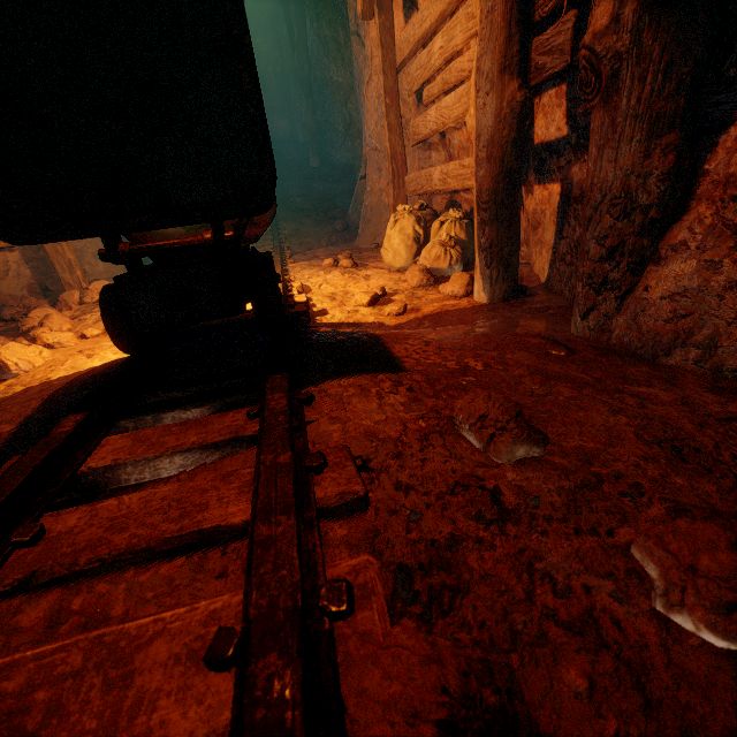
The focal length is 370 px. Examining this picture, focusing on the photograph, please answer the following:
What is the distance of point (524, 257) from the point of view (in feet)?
12.7

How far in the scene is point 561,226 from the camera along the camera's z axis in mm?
2793

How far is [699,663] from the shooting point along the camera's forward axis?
0.68 m

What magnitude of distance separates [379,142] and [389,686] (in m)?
7.11

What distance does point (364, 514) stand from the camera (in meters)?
0.95

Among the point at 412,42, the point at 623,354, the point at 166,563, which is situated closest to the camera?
the point at 166,563

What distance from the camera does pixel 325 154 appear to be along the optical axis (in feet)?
39.9

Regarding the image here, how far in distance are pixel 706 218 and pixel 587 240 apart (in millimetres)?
404

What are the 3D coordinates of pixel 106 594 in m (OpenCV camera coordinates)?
(-0.58, 0.50, 0.81)

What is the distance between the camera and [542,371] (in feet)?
5.14

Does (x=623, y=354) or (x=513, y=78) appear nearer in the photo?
(x=623, y=354)

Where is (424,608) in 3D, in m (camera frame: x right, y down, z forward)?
(0.12, 0.50, 0.76)

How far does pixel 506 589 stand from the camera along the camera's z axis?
0.77m

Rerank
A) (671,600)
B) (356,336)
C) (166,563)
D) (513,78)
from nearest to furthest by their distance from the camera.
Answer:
(671,600)
(166,563)
(356,336)
(513,78)

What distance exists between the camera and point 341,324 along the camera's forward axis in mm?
2916

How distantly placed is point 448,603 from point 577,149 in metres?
2.98

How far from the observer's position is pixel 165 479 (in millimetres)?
1245

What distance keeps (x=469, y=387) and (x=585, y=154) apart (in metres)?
2.06

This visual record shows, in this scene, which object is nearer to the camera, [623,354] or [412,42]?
[623,354]

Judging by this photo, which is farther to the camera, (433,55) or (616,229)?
(433,55)

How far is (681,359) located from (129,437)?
6.89 feet

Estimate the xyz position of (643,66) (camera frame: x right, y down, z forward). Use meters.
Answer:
(1.00, -1.10, 1.34)

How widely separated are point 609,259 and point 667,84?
2.06ft
